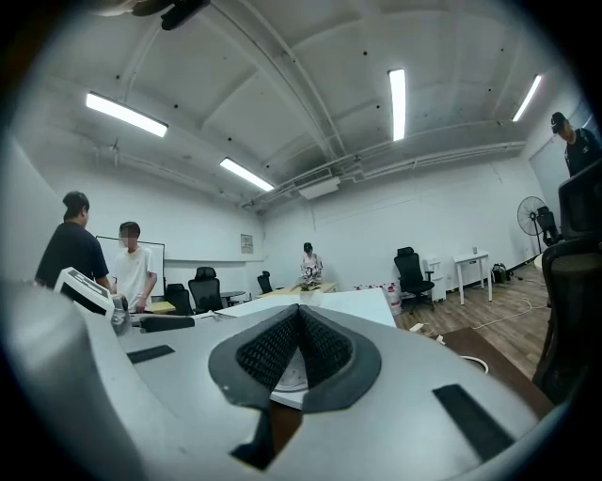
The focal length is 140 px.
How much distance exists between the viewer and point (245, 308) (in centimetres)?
41.3

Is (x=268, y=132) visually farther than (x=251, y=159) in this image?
No

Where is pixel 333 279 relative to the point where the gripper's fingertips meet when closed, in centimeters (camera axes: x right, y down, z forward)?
(82.6, 98.5, 329.5)

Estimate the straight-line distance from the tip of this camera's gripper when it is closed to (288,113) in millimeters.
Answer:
2873

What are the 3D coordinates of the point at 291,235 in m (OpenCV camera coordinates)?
(-0.278, -0.074, 4.201)

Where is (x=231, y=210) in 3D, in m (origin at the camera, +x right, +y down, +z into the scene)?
(-1.977, -0.778, 3.829)

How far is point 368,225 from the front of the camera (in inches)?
124.13

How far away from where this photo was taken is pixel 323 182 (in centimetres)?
310.6

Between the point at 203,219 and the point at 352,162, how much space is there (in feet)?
12.32

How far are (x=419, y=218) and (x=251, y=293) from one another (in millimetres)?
4729

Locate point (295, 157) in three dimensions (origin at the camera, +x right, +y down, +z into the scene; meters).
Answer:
(-0.108, -1.880, 3.052)

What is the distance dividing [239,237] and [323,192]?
8.696 feet

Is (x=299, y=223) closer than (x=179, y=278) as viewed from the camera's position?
No

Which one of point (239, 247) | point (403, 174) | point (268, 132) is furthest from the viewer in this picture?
point (239, 247)

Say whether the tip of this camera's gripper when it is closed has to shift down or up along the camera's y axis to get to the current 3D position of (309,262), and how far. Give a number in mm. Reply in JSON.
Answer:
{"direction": "down", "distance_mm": 475}

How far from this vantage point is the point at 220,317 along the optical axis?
353mm

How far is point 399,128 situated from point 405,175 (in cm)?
154.1

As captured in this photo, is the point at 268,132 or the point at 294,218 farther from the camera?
the point at 294,218

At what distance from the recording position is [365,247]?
3124mm

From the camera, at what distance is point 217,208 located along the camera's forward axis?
3.44m

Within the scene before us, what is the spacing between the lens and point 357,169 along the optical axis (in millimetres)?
2872

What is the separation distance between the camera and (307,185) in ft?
10.70

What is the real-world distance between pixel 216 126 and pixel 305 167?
223.3 cm

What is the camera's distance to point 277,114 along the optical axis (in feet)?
6.38

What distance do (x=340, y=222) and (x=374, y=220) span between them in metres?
0.82

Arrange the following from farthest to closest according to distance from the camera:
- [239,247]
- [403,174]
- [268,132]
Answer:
[239,247], [403,174], [268,132]

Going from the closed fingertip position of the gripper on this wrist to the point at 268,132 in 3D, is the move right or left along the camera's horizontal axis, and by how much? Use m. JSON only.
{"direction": "left", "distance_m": 0.595}
